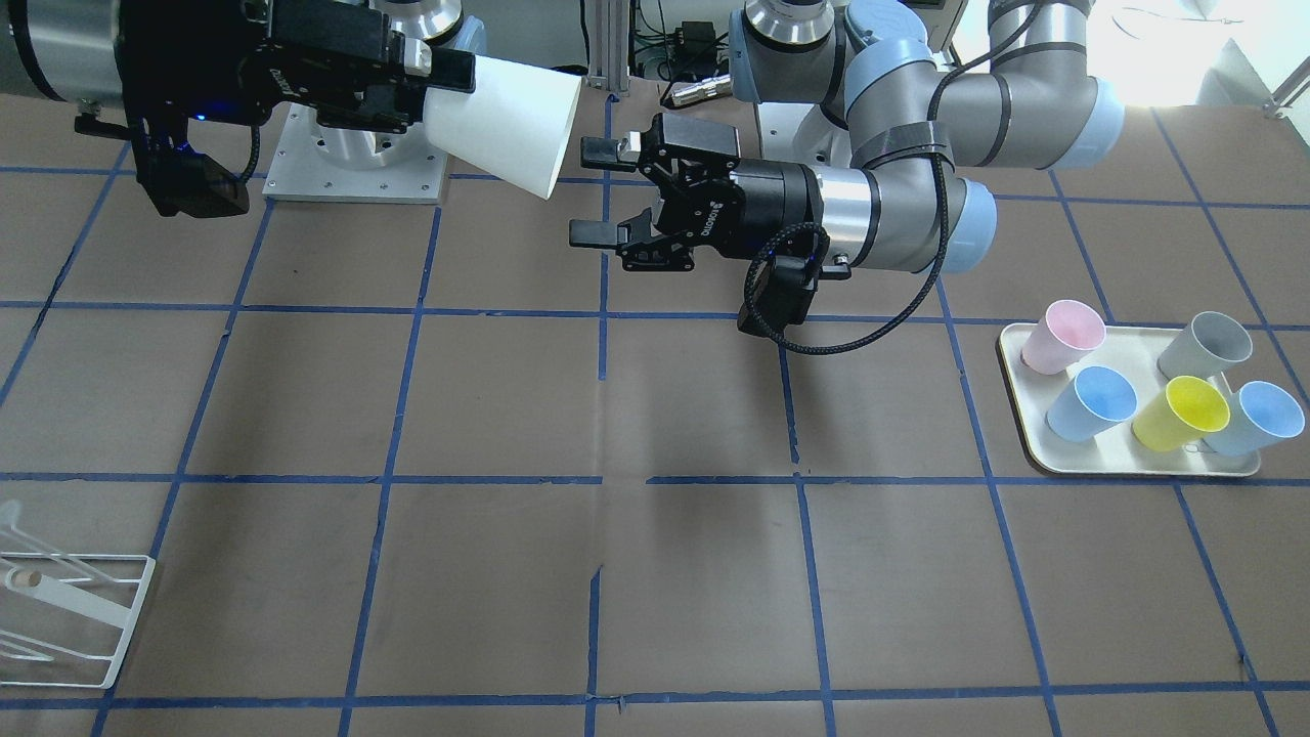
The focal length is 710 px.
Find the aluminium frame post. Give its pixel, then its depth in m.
(608, 18), 1.085 m
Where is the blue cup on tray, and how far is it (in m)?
(1098, 399), 0.895 m
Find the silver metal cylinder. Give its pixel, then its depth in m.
(708, 88), 1.179 m
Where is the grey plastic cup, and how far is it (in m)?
(1214, 342), 0.932 m
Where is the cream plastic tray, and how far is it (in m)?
(1089, 396), 0.895 m
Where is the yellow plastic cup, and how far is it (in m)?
(1189, 409), 0.884 m
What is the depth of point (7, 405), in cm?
86.4
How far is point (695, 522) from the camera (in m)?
0.830
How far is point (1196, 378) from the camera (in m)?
0.878
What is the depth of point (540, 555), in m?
0.802
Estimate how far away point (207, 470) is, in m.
0.834
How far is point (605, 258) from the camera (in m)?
1.014
